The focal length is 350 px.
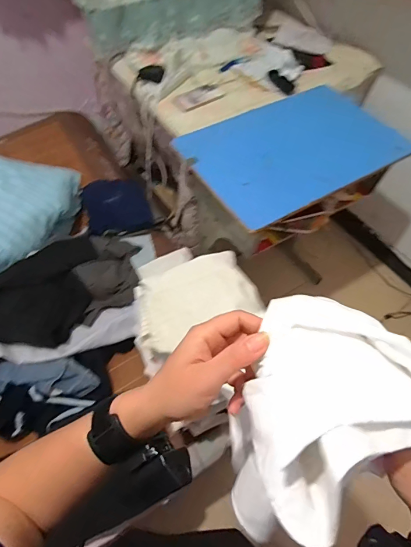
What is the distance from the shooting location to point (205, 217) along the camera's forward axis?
1220mm

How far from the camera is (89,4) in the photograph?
1149 millimetres

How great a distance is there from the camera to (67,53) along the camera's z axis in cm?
155.9

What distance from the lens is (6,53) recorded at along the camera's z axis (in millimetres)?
1468

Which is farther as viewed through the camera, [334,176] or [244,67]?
[244,67]

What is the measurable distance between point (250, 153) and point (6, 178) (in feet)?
2.646

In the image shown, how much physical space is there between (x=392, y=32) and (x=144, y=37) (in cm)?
87.6

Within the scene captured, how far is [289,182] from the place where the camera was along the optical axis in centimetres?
119.5

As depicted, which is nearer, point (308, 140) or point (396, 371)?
point (396, 371)

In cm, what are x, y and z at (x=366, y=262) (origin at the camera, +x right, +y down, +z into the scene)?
(82.3, -5.6, 180.6)

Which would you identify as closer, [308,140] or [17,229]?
[17,229]

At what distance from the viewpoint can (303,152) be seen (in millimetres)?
1162

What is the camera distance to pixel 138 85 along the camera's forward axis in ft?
4.051

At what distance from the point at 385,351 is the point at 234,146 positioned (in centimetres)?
97.6

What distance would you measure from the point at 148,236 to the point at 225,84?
600 millimetres

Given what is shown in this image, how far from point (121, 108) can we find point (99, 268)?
96.1 centimetres

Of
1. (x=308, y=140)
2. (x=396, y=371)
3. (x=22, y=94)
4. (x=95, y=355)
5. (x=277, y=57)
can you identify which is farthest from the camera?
(x=22, y=94)

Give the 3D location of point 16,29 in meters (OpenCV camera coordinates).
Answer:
(-0.770, -0.995, 1.422)

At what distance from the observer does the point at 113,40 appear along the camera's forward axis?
1241mm

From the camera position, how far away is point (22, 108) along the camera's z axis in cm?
165.0

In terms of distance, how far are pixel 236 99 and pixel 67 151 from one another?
81.6cm

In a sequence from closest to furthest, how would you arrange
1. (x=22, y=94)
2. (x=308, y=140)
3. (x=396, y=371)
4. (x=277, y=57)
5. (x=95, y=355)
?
(x=396, y=371) → (x=95, y=355) → (x=308, y=140) → (x=277, y=57) → (x=22, y=94)

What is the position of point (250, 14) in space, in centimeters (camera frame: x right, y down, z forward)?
(16.8, -98.5, 134.7)
